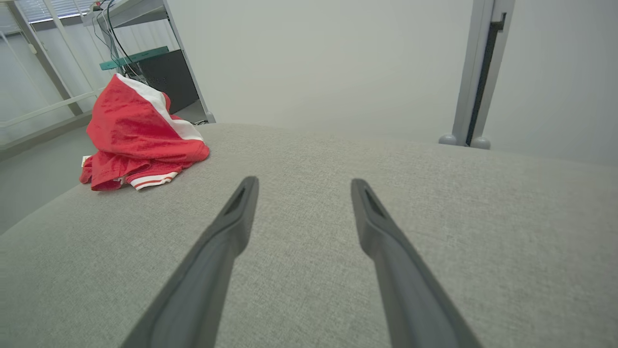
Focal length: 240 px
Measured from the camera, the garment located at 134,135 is 34 cm away.
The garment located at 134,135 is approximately 17 cm in width.
